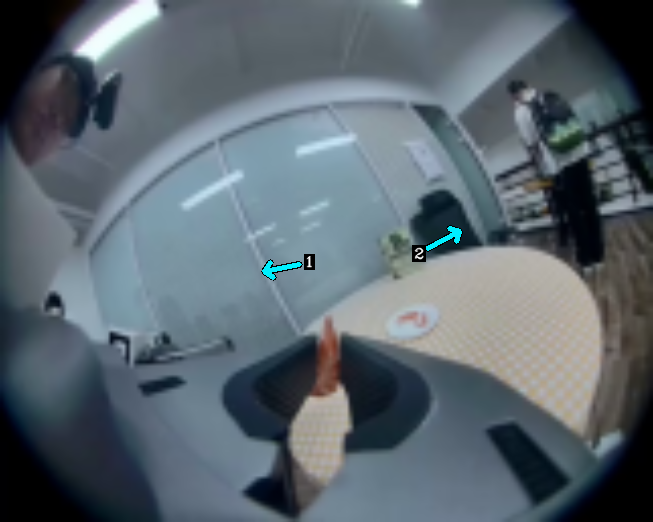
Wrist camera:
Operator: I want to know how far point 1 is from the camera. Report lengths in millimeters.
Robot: 993 millimeters.
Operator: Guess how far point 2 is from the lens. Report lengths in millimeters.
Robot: 1013 millimeters.
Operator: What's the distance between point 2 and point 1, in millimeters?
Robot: 1523 millimeters.
